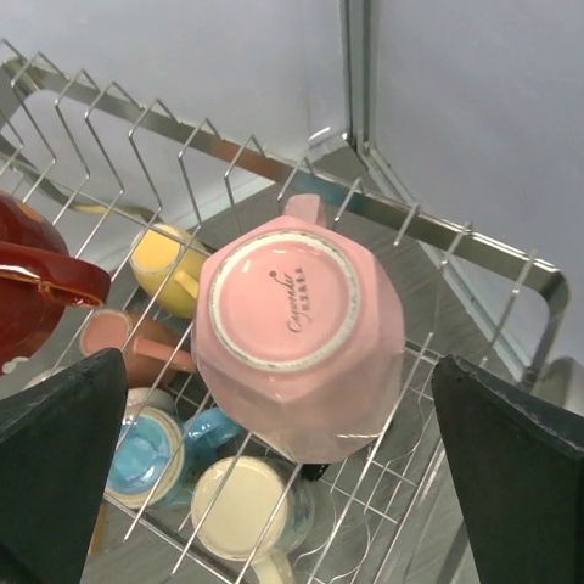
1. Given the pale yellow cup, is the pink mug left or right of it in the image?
Right.
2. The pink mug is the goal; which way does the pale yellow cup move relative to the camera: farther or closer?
Closer.
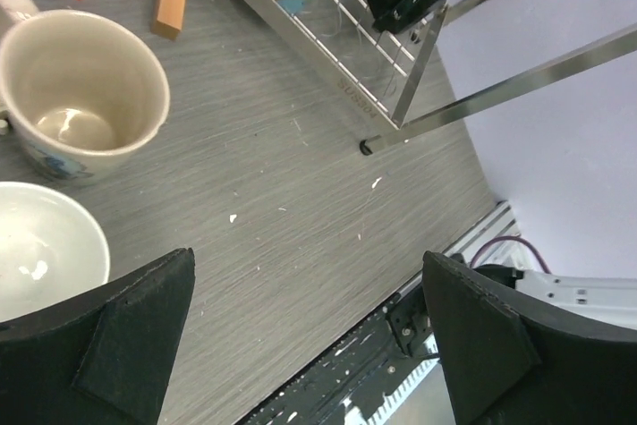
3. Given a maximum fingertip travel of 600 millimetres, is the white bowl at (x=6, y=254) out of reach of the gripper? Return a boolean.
False
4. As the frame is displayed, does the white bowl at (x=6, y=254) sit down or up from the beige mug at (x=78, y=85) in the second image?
Down.
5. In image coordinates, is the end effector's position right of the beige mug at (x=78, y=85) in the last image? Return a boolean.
True
